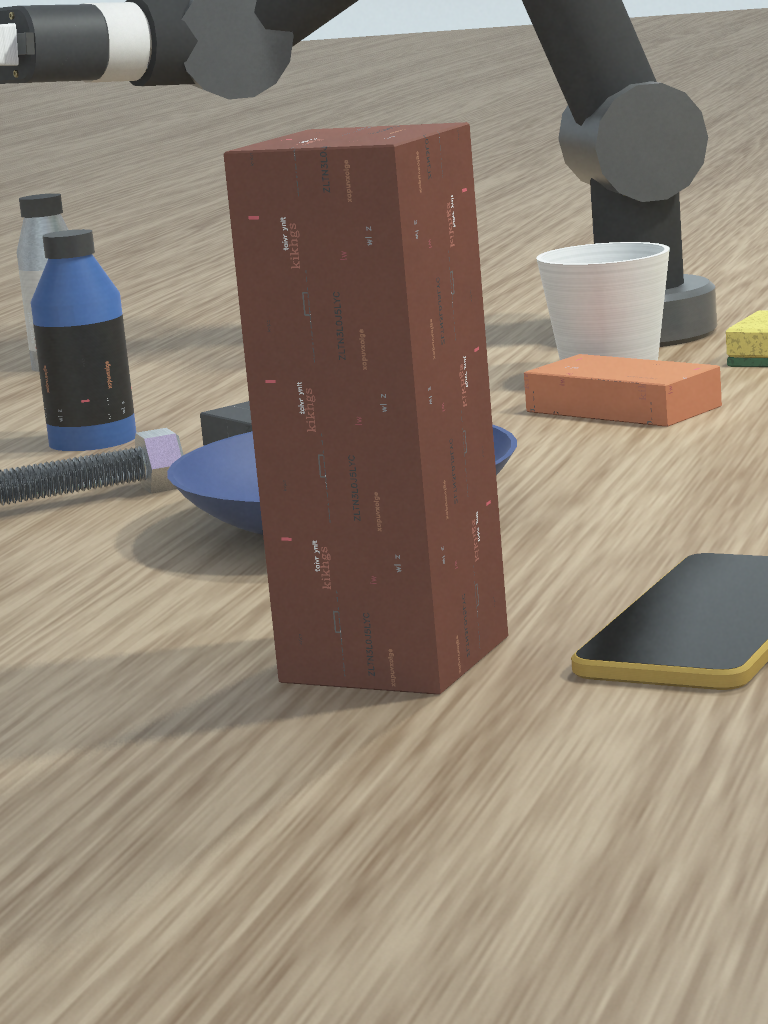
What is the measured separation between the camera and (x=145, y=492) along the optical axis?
48.23 inches

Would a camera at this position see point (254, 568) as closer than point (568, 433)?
Yes

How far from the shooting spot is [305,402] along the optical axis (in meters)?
0.855

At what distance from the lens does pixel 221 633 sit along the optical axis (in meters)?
0.967

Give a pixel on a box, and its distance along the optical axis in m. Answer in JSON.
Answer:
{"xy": [623, 389], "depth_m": 1.282}

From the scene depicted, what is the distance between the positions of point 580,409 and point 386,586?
46.8cm

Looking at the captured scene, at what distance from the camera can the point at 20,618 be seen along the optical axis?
3.328 ft

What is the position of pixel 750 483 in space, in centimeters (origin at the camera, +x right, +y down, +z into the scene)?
(18.7, -1.5, 113.2)

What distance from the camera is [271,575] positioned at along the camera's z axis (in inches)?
34.78

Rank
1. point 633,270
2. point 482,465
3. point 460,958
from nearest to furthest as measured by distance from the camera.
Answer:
point 460,958 < point 482,465 < point 633,270

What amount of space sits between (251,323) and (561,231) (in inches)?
48.67

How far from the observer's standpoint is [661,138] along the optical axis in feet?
4.805

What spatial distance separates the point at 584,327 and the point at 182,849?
699 millimetres

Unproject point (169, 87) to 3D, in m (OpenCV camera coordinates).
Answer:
(-0.437, -0.866, 4.524)

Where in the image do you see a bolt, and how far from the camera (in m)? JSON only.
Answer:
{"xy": [97, 470], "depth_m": 1.209}

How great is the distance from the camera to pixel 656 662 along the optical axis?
0.856m

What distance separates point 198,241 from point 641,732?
4.827 ft

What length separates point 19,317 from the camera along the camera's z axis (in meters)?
1.848

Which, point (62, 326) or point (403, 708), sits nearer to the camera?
point (403, 708)
